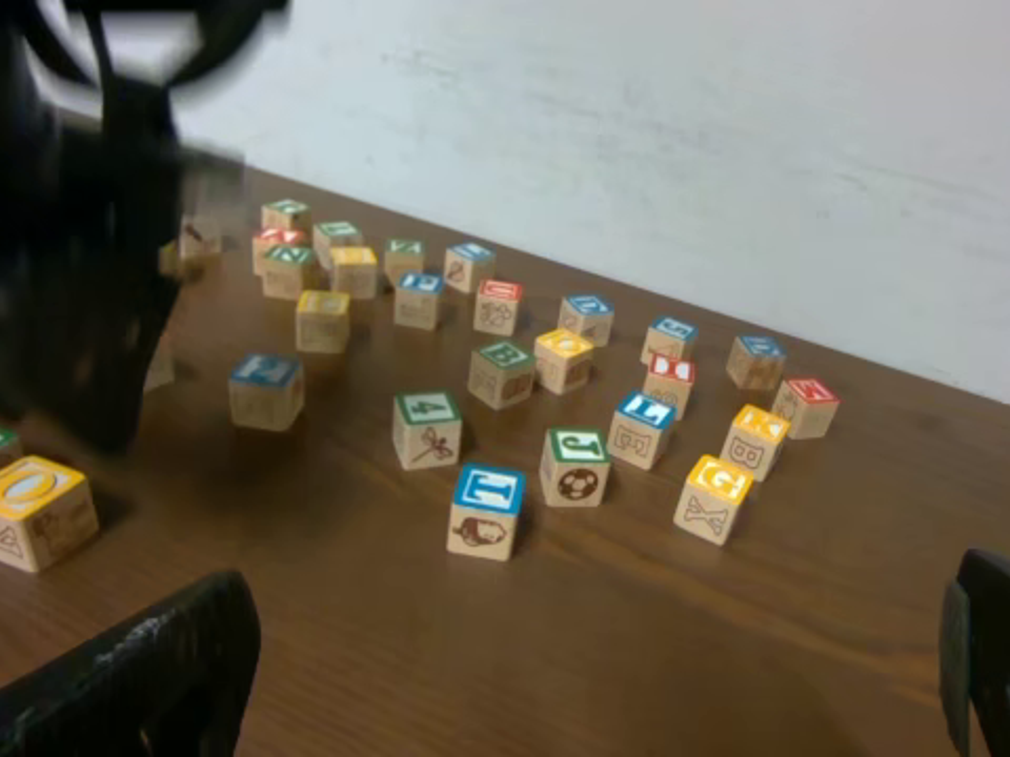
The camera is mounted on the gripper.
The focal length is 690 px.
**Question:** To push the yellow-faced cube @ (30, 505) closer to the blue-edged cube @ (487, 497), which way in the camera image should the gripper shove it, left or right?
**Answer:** right

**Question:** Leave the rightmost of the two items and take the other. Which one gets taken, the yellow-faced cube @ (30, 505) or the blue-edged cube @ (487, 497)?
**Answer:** the yellow-faced cube

